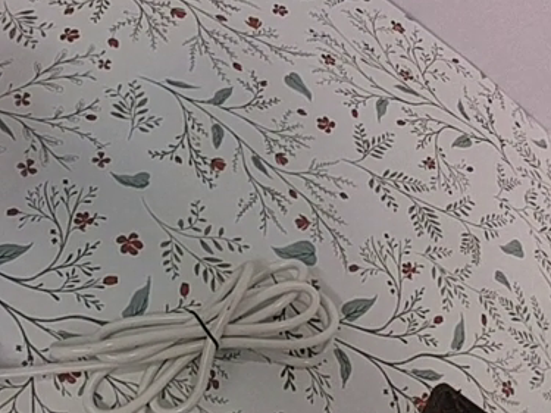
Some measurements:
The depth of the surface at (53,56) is 0.371m.
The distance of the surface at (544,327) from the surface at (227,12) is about 0.424m.
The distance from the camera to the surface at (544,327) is 0.418m.
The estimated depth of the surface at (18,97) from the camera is 0.344m.
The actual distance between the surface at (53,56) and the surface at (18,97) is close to 0.051m.
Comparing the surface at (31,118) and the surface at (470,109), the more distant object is the surface at (470,109).
